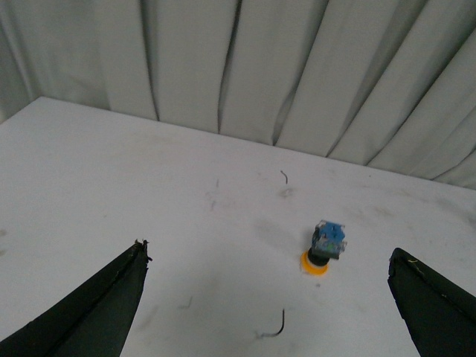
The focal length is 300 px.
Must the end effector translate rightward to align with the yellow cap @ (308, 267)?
Yes.

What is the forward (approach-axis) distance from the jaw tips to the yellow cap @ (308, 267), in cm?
21 cm.

